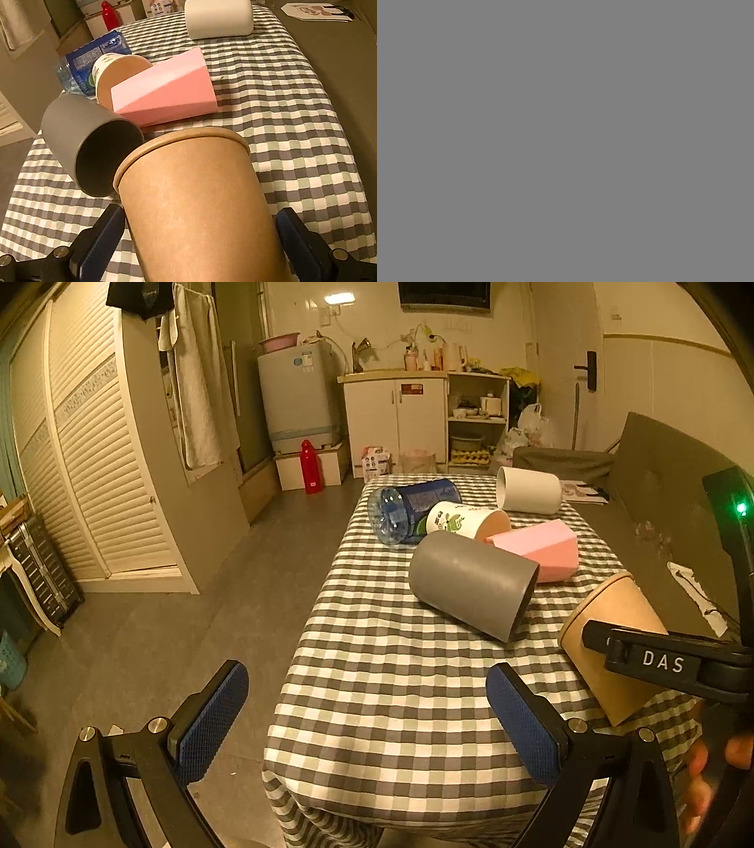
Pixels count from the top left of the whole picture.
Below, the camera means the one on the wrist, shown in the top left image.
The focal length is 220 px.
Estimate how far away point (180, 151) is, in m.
0.094
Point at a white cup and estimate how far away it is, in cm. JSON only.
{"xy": [219, 16], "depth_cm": 28.1}
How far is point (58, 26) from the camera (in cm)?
126.0
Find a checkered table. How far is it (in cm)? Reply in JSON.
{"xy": [294, 137], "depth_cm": 18.6}
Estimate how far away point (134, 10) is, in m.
1.591
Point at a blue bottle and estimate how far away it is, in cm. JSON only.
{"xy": [94, 55], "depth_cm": 25.1}
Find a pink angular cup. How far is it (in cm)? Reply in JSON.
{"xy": [166, 91], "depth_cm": 18.4}
